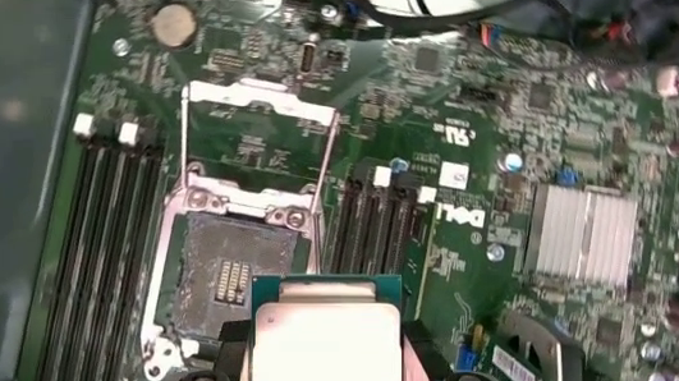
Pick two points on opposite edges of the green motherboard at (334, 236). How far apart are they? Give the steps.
Physical size ≈ 29.7 cm
Endpoints: (57, 185), (667, 299)
Size in the image = √((667 - 57)² + (299 - 185)²) = 621 px
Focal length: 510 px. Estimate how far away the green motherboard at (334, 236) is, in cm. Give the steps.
Distance = focal length × physical size / size in the image = 510 × 29.7 / 621 = 24.4 cm
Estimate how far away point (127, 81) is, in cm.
24.3
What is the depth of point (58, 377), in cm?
23.2
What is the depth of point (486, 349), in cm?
21.9
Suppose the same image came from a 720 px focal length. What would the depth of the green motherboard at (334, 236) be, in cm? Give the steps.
Distance = focal length × physical size / size in the image = 720 × 29.7 / 621 = 34.4 cm
